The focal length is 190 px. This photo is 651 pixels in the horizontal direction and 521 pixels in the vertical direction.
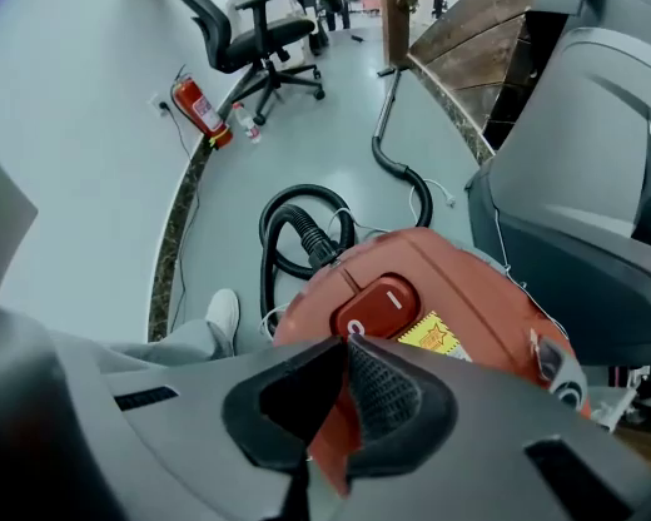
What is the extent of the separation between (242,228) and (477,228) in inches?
33.17

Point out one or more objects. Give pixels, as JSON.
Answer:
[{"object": "power switch", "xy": [373, 307]}, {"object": "black office chair", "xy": [253, 36]}, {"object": "yellow sticker", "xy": [430, 336]}, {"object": "red vacuum cleaner", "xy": [477, 293]}]

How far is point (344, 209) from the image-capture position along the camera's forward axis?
0.543 meters

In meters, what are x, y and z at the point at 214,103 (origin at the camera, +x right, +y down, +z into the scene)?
(-0.807, -1.059, 0.971)

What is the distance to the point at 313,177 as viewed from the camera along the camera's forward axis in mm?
725

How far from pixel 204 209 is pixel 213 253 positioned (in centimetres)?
26.7

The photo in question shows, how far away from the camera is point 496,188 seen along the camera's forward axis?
14.32 inches

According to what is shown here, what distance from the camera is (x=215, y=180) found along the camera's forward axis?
0.877 m

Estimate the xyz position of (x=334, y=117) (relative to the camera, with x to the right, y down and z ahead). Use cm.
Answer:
(3.6, -75.7, 83.7)

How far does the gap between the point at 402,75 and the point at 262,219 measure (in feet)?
4.452

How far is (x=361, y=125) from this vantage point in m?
0.771

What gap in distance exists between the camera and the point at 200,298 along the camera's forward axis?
0.678 meters

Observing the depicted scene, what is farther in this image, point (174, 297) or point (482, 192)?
point (174, 297)

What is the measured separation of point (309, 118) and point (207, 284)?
0.968 meters

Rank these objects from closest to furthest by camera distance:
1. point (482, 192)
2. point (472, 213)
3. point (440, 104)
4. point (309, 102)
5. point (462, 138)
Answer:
point (482, 192) < point (472, 213) < point (462, 138) < point (440, 104) < point (309, 102)

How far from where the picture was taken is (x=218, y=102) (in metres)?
1.006

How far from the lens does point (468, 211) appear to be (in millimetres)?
529

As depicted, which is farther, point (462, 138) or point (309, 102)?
point (309, 102)
